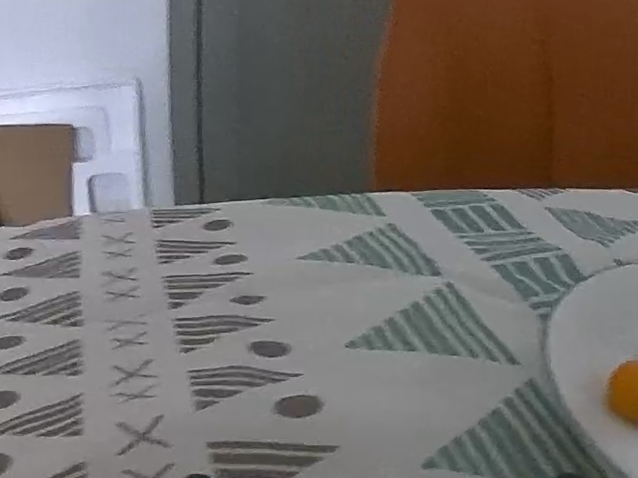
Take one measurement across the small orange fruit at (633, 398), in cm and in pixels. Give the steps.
Actual size ≈ 2.8 cm
Endpoints: (633, 360), (633, 424)
Size in the image = 424 - 360 = 64 px
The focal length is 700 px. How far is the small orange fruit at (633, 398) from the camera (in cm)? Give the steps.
Distance = focal length · actual size / size in the image = 700 · 2.8 / 64 = 30.6 cm
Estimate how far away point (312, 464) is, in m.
0.262
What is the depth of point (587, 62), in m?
0.770
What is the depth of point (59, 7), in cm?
133.2
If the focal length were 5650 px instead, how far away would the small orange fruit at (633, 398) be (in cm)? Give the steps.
Distance = focal length · actual size / size in the image = 5650 · 2.8 / 64 = 247.2 cm
